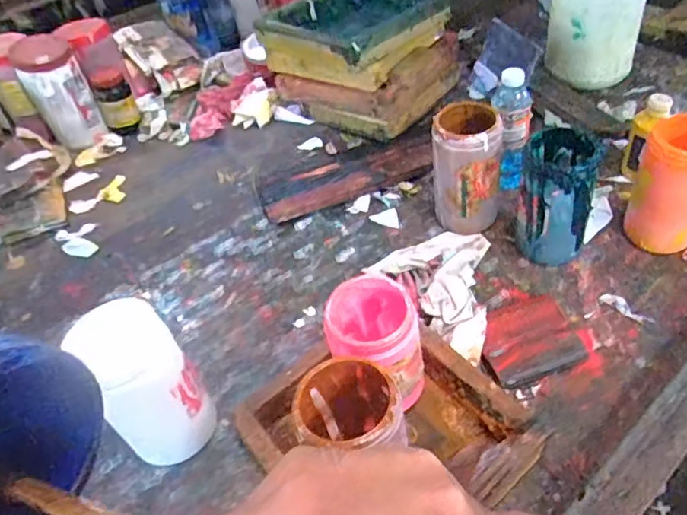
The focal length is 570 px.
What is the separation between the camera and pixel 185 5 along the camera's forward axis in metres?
1.323

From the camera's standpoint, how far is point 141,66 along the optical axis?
124.9 centimetres

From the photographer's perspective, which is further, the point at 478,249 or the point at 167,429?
the point at 478,249

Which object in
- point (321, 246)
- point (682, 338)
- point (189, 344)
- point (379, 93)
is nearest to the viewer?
point (682, 338)

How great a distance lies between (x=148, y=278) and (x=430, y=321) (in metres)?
0.437

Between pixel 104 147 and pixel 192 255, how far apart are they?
389mm

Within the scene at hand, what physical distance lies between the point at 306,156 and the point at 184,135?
0.828 feet

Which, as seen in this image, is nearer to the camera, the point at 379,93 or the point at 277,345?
the point at 277,345

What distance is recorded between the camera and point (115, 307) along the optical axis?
0.592m

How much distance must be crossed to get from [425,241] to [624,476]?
0.413 meters

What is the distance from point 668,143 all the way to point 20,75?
40.87 inches

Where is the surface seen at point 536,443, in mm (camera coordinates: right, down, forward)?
(198, 191, 560)

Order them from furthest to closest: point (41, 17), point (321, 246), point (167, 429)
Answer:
point (41, 17) > point (321, 246) > point (167, 429)

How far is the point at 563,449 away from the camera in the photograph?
60.7 centimetres

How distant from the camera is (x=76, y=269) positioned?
0.931 meters

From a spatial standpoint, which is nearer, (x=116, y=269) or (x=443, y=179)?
(x=443, y=179)

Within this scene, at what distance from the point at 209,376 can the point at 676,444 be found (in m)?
0.551

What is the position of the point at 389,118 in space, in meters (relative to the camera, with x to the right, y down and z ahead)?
(0.084, -0.240, 1.003)

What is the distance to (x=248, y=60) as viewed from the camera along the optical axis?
4.045 feet

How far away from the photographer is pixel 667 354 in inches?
26.21

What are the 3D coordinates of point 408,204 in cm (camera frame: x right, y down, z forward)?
(10.7, -8.5, 92.4)

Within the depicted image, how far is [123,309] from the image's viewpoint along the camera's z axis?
0.591 m

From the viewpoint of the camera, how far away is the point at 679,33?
110.9 cm
